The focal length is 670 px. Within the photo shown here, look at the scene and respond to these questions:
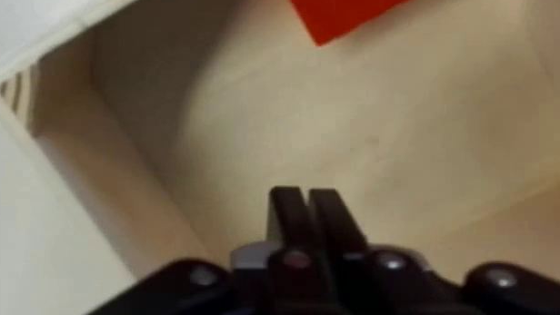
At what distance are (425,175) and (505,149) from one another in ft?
0.08

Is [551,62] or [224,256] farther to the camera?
[224,256]

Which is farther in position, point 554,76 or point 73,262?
point 73,262

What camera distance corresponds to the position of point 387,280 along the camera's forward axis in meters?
0.12

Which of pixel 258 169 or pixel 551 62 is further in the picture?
pixel 258 169

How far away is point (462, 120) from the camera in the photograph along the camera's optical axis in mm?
220

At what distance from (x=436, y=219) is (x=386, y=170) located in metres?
0.03

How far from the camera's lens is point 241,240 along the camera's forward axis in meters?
0.23

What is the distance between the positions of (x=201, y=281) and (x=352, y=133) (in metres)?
0.11

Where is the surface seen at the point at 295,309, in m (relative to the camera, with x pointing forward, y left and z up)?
(0.106, -0.002, -0.024)

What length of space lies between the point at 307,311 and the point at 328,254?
3.4 cm

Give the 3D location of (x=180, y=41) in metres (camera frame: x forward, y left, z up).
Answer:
(0.207, 0.031, 0.037)

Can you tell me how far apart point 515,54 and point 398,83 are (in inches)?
1.34

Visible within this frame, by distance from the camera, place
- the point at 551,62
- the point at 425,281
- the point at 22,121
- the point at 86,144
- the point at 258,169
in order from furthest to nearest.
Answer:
the point at 258,169
the point at 551,62
the point at 86,144
the point at 22,121
the point at 425,281

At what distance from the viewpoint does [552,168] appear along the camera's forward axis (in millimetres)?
227

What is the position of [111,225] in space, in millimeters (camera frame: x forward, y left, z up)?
(175, 45, -18)

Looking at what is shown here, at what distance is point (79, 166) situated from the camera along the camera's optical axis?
0.563 feet

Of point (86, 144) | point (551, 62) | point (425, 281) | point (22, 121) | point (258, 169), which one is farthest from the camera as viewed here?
point (258, 169)

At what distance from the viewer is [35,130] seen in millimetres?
156

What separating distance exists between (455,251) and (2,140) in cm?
15.7

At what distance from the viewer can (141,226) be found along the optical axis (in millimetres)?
196

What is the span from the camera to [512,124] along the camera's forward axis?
221 mm

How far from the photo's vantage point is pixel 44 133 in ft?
0.53
